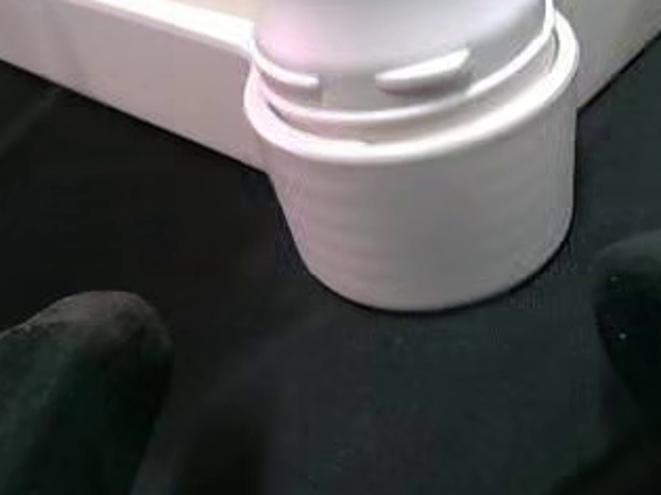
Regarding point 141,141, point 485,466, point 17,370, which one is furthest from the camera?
point 141,141

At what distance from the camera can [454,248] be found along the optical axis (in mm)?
128

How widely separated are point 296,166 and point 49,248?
0.276 ft

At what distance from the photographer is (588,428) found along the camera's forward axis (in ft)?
0.38

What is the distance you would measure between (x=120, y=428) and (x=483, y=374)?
0.06m

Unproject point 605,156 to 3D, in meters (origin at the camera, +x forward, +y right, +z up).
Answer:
(0.160, 0.051, 0.017)

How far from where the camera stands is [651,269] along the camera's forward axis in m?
0.09

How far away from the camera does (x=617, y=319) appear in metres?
0.10

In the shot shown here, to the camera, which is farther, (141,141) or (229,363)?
(141,141)

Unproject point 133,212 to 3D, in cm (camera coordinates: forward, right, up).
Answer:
(18.5, -4.3, 0.8)

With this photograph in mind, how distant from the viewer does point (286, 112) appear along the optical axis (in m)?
0.12

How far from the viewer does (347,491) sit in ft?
0.39

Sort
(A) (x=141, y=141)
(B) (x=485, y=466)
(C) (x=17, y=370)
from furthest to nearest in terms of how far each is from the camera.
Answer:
(A) (x=141, y=141) → (B) (x=485, y=466) → (C) (x=17, y=370)

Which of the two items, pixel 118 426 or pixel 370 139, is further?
pixel 370 139

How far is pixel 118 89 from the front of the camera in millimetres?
199

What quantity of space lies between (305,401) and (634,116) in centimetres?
8.8

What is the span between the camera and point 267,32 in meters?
0.12

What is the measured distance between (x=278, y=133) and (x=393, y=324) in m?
0.04

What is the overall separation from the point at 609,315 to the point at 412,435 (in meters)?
0.04

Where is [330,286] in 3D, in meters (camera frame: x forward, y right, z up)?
(0.145, 0.000, -0.007)

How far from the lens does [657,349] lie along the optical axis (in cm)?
8.8

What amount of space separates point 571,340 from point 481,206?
0.03 m

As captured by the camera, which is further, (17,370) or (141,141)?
(141,141)
